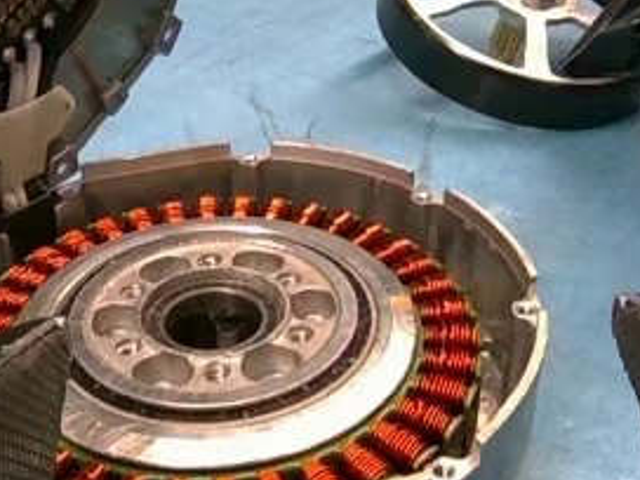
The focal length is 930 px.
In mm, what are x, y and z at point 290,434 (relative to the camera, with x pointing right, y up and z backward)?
(-4, -23, -112)

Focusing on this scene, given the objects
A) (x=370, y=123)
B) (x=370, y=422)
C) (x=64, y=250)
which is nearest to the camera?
(x=370, y=422)

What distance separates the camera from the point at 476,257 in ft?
0.48

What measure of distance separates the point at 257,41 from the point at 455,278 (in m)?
0.15

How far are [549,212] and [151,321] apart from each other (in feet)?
0.36

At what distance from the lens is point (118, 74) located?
0.15m

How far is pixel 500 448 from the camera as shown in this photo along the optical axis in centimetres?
10.7

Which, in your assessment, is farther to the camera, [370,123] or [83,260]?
[370,123]

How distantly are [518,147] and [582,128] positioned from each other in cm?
2.2

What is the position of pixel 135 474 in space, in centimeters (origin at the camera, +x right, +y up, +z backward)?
(-2.2, -2.7, -10.8)

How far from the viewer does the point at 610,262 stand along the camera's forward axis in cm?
19.3

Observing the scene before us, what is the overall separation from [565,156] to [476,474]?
140 millimetres

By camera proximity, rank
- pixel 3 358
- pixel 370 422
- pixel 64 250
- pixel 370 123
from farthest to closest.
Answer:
pixel 370 123 > pixel 64 250 > pixel 370 422 > pixel 3 358

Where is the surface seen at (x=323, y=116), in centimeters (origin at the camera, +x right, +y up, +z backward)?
(0.1, 3.2, -24.1)

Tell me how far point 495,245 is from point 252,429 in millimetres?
50

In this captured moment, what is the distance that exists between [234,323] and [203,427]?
2.8 cm

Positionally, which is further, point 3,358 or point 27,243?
point 27,243

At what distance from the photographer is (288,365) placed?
124 mm

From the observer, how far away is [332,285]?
136 millimetres

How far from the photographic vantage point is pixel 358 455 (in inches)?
4.36

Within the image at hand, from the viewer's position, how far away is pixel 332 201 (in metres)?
0.16

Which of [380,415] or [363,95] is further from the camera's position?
[363,95]

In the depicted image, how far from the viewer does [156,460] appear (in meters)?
0.11
